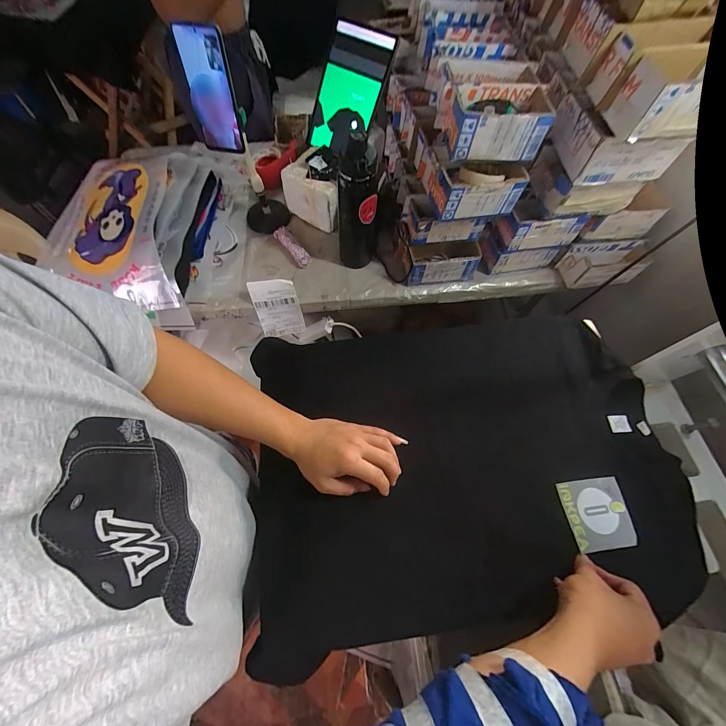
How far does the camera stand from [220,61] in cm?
49.1

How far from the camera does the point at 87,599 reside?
15.6 centimetres

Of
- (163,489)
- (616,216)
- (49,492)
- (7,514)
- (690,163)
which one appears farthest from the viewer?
(616,216)

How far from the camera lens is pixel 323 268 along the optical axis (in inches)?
29.79

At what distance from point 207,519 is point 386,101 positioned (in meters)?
0.92

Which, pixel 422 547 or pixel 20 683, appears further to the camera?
pixel 422 547

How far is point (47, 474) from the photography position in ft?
0.56

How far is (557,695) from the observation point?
246mm

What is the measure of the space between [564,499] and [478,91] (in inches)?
26.11

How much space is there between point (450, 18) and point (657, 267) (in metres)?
0.70

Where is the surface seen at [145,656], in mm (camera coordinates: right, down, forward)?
(-120, 163, 174)

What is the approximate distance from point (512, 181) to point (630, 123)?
0.16 m

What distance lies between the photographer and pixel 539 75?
23.52 inches

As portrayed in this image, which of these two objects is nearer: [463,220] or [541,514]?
[541,514]

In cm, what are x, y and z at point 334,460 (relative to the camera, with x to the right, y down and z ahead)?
(-3.5, 12.1, 39.0)

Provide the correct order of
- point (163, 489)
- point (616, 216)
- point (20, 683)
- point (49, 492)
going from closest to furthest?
1. point (20, 683)
2. point (49, 492)
3. point (163, 489)
4. point (616, 216)

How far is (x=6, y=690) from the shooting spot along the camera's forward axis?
0.12 m

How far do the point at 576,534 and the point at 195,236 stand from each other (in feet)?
2.92

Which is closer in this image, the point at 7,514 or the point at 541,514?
the point at 7,514

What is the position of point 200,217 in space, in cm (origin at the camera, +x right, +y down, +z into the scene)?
(-38.1, -34.1, 73.6)

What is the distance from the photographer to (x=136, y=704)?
0.545 ft

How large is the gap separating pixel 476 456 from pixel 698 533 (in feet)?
1.01

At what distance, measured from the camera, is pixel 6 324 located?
191mm
